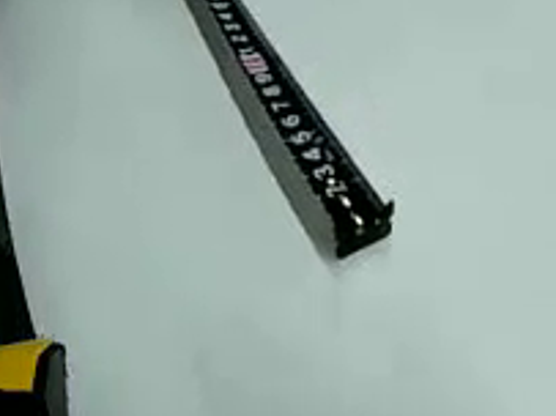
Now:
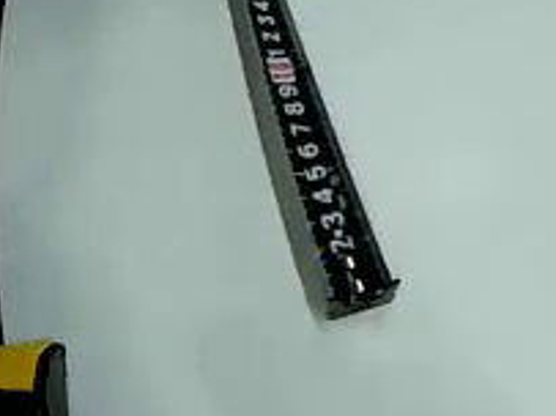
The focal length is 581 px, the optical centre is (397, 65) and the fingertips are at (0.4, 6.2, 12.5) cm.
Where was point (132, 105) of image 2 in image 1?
[124, 117]
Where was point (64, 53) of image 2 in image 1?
[52, 80]
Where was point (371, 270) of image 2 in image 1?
[365, 202]
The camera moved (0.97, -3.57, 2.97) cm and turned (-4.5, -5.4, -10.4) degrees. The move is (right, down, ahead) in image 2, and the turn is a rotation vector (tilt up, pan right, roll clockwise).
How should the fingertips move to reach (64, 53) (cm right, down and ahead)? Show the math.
Match in image 1: (52, 80)
Lens distortion: large, but it mostly cancels out here
Corrected for the turn = (52, 80) rotated by (4.5, 5.4, 10.4) degrees = (127, -20)
Parallax in y = -20 - 53 = -73 px
Pixels from centre = -20 - 65 = -85 px
Depth = (focal length * move down - pixels from centre * move ahead) / parallax = (581 * (-3.57) - (-85) * 2.97) / (-73) = (-2074.17 - (-252.45)) / (-73) = -1821.72 / (-73) = 25.0 cm
Right of the camera: about -16.3 cm
Down from the camera: about -0.6 cm
Offset = (right, down, depth) - fingertips = (-16.3, -0.6, 25.0) - (0.4, 6.2, 12.5) = (-16.7, -6.8, 12.5) cm
Between the fingers? no
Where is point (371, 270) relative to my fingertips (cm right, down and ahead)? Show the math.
Match in image 1: (365, 202)
Lens distortion: small
Corrected for the turn = (365, 202) rotated by (4.5, 5.4, 10.4) degrees = (400, 152)
Parallax in y = 152 - 270 = -118 px
Pixels from centre = 152 - 65 = 87 px
Depth = (focal length * move down - pixels from centre * move ahead) / parallax = (581 * (-3.57) - 87 * 2.97) / (-118) = (-2074.17 - 258.39) / (-118) = -2332.56 / (-118) = 19.8 cm
Right of the camera: about -0.9 cm
Down from the camera: about 7.3 cm
Offset = (right, down, depth) - fingertips = (-0.9, 7.3, 19.8) - (0.4, 6.2, 12.5) = (-1.3, 1.1, 7.3) cm
Between the fingers? no
